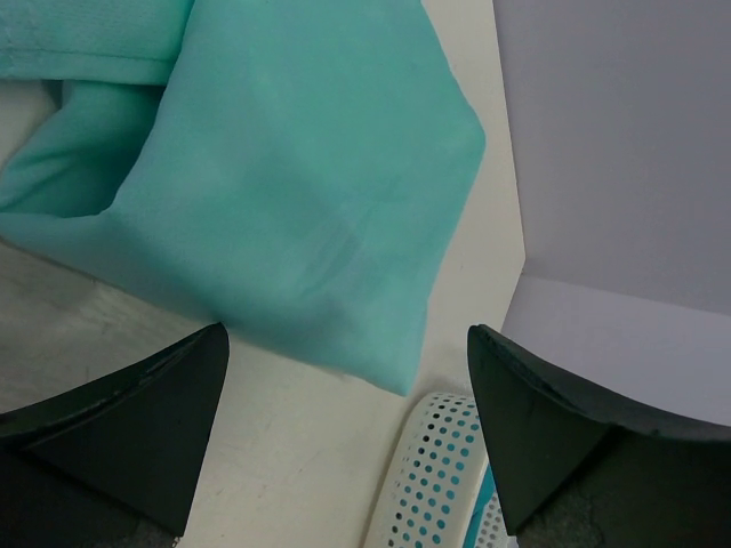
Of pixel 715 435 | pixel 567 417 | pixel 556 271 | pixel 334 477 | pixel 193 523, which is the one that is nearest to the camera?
pixel 715 435

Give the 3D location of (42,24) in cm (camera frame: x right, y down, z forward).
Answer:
(-7.9, -6.3, 11.0)

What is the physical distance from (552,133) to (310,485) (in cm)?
42.7

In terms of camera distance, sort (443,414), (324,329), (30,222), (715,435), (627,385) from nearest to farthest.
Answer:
(715,435) → (30,222) → (324,329) → (443,414) → (627,385)

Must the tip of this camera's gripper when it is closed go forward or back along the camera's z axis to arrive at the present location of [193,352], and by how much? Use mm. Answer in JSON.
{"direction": "back", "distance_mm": 32}

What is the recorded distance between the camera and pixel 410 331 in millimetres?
247

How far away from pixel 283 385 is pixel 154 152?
0.165 meters

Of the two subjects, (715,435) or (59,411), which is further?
(59,411)

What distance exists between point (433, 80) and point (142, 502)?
0.247 m

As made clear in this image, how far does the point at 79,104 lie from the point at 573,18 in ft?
1.296

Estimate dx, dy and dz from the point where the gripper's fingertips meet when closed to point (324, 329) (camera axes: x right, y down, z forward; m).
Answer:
(-0.011, 0.004, 0.037)

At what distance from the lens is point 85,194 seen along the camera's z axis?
135mm

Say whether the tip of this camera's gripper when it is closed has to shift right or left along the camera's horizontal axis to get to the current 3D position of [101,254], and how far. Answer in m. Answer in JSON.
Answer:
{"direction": "left", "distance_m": 0.069}

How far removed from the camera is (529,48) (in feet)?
1.356

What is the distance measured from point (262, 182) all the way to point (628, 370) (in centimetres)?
67.3

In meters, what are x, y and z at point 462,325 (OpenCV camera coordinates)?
(0.114, 0.054, 0.520)

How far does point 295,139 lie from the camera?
0.165m

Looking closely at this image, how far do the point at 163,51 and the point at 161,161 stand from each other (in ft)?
0.116

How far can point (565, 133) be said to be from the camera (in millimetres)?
479

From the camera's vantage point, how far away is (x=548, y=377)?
0.308ft

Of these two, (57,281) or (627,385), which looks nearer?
(57,281)

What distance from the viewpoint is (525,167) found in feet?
1.805

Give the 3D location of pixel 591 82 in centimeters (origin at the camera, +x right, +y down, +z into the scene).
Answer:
(21.3, -18.3, 41.5)

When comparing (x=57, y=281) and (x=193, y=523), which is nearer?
(x=57, y=281)

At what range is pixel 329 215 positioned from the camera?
0.184 metres

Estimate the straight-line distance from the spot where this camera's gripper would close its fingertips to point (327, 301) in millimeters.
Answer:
35

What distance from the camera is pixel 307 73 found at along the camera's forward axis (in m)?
0.170
